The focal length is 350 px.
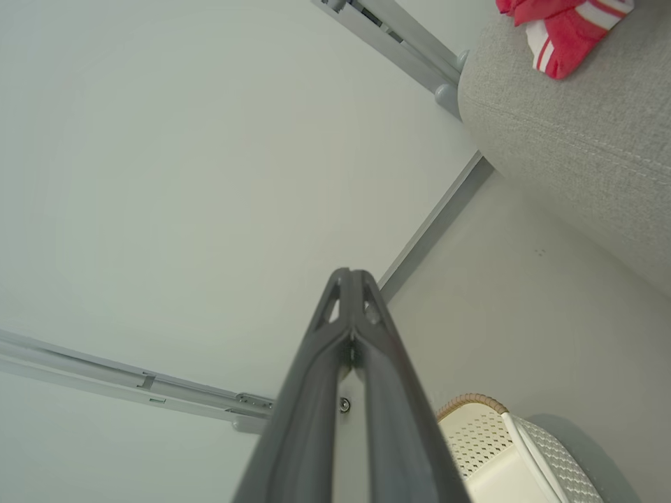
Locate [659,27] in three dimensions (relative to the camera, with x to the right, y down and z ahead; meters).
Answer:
(0.182, -0.126, 0.178)

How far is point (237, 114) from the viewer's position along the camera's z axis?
631 mm

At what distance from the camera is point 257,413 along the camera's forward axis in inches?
34.98

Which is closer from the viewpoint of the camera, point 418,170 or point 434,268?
point 418,170

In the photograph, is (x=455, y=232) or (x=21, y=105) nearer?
(x=21, y=105)

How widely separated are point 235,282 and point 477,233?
1.823ft

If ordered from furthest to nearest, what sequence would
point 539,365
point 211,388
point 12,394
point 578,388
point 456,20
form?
1. point 211,388
2. point 12,394
3. point 456,20
4. point 539,365
5. point 578,388

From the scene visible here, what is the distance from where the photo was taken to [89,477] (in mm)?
712

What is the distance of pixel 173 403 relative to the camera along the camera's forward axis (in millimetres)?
791

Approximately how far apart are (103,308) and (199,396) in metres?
0.303

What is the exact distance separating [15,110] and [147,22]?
25.5 cm

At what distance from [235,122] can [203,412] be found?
2.180ft

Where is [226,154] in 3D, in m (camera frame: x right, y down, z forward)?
(-0.210, -0.190, 0.668)

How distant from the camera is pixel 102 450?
2.316ft

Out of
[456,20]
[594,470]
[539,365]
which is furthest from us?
[456,20]

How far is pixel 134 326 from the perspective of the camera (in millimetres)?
777

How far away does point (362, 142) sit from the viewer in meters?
0.676

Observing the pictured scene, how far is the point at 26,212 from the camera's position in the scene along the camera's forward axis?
60.8 cm

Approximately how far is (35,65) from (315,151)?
18.25 inches

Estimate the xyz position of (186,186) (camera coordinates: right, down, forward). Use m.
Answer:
(-0.289, -0.127, 0.668)

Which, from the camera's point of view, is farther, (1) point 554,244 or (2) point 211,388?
(2) point 211,388

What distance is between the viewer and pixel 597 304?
0.466m

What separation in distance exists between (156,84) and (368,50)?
0.366 m
